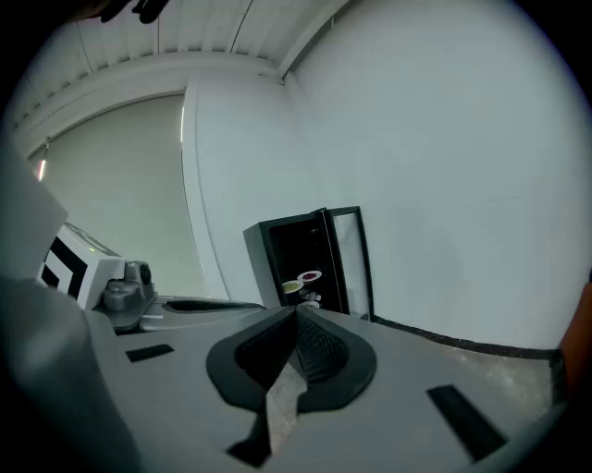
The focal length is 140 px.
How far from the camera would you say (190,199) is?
71.6 cm

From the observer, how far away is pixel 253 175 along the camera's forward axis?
0.941 m

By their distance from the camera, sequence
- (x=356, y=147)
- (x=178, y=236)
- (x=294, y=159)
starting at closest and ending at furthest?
(x=178, y=236)
(x=356, y=147)
(x=294, y=159)

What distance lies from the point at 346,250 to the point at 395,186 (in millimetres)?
549

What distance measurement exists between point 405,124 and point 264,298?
1346mm

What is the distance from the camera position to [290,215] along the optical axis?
3.551 feet

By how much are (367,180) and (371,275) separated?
2.357ft

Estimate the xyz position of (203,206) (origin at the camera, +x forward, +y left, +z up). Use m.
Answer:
(0.771, 0.582, 0.191)

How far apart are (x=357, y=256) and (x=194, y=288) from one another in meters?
1.147

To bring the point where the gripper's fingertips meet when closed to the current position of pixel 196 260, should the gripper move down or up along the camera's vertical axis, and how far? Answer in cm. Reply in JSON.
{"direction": "down", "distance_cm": 9.5}

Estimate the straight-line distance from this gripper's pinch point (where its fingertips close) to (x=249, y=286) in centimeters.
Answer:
89.5

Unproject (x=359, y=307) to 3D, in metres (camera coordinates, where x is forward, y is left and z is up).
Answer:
(1.094, -0.543, -0.615)

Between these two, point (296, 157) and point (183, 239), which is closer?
point (183, 239)

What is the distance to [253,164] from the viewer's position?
94.2cm

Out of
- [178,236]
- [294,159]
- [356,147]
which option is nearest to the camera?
[178,236]

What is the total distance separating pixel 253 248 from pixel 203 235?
13.46 inches

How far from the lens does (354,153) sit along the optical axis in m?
0.879

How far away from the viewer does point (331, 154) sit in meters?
1.029

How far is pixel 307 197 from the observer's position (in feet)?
3.835

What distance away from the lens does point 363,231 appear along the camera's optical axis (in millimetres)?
974

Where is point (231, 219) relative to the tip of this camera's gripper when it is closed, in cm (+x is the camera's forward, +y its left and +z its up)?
(75.3, 42.0, 16.8)

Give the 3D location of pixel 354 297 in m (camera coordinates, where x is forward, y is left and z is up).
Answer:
(1.082, -0.484, -0.508)

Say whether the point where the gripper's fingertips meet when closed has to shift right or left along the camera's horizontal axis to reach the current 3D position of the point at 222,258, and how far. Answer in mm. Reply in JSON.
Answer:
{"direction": "left", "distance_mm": 466}

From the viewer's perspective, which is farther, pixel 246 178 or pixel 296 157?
pixel 296 157

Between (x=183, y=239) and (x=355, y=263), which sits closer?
(x=183, y=239)

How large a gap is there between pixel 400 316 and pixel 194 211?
160.7 cm

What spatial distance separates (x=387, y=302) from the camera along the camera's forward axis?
0.932m
